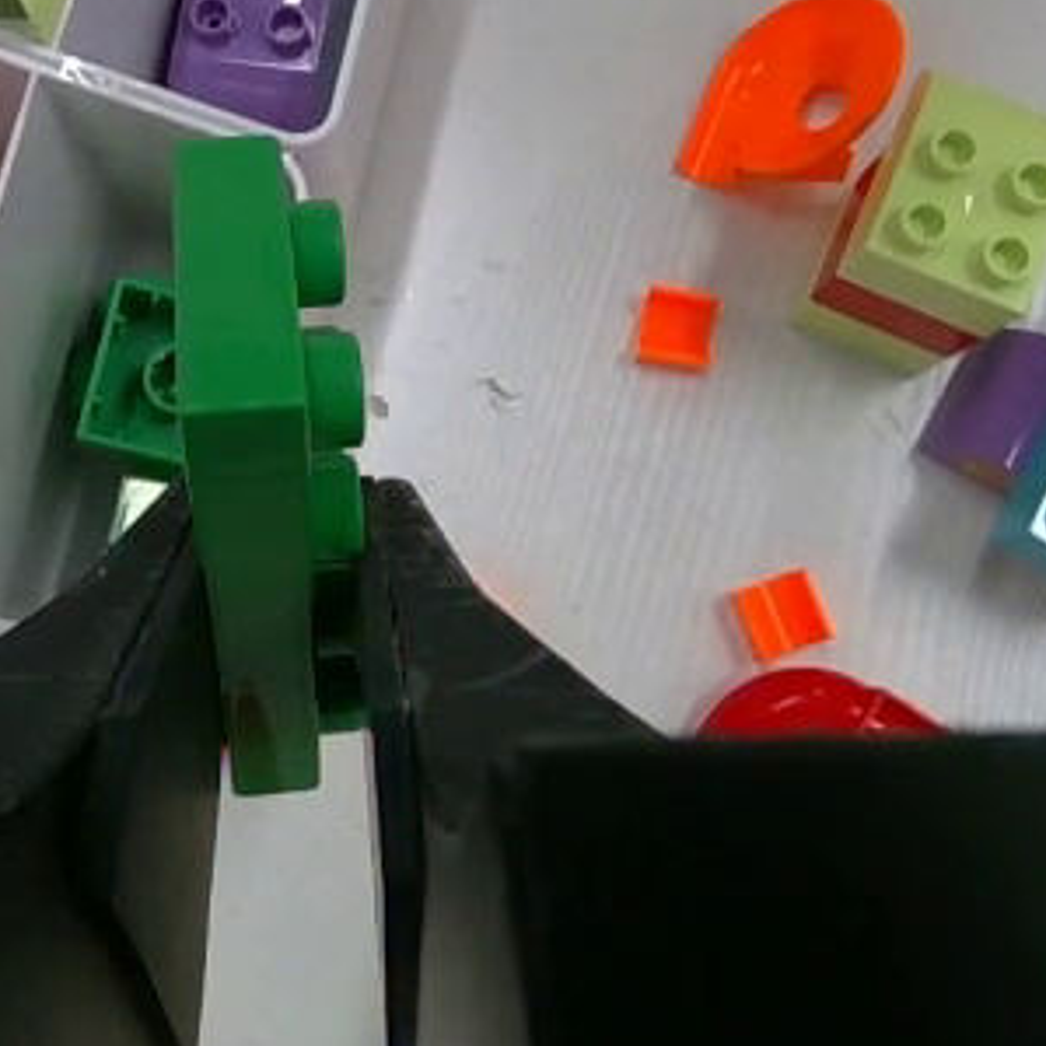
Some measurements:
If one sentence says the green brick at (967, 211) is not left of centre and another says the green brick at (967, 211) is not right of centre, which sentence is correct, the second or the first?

The first.

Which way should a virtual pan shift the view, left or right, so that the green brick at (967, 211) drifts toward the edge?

Left.

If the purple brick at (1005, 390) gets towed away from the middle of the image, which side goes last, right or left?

Left.

